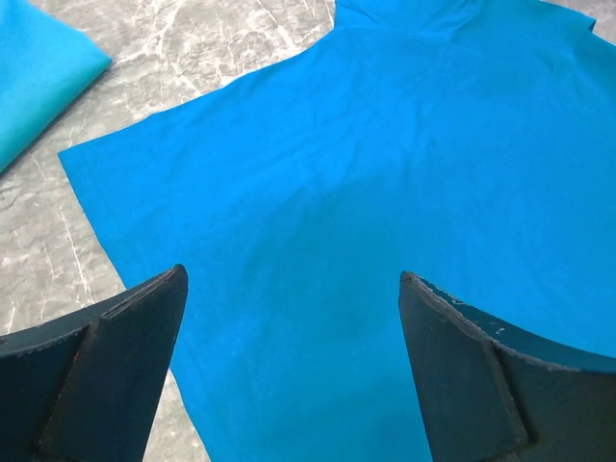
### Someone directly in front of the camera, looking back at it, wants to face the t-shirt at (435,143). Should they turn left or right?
left

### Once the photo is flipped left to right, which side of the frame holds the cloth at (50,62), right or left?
right

